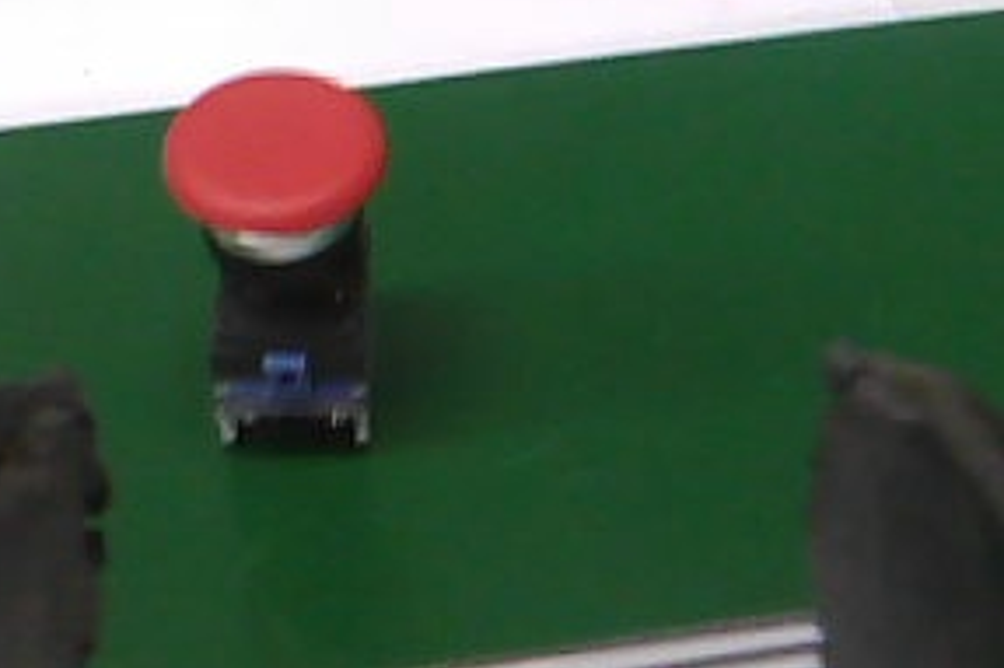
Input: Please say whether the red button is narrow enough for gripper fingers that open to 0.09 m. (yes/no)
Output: Yes
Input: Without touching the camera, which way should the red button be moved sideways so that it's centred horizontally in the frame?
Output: right
